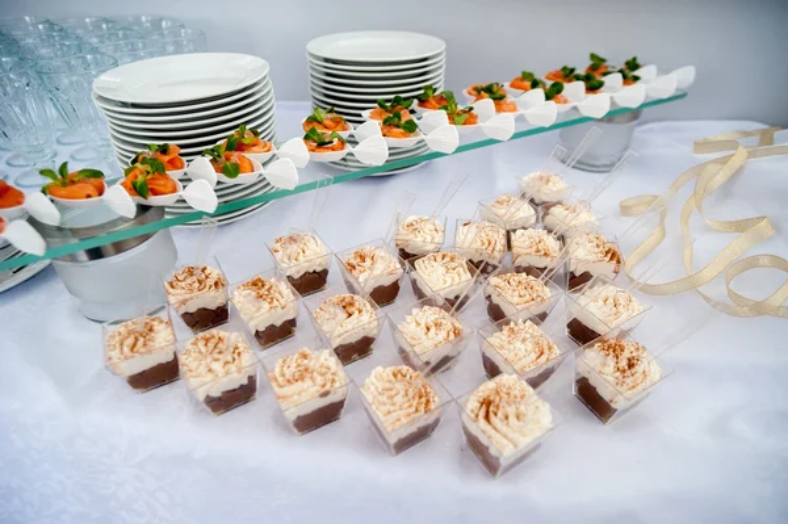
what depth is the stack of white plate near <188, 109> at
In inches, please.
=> Roughly 22.2 inches from the viewpoint.
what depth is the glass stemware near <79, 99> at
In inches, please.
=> Roughly 27.6 inches from the viewpoint.
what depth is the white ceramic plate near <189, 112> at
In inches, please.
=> Roughly 22.4 inches from the viewpoint.
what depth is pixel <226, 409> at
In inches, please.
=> Roughly 19.6 inches from the viewpoint.
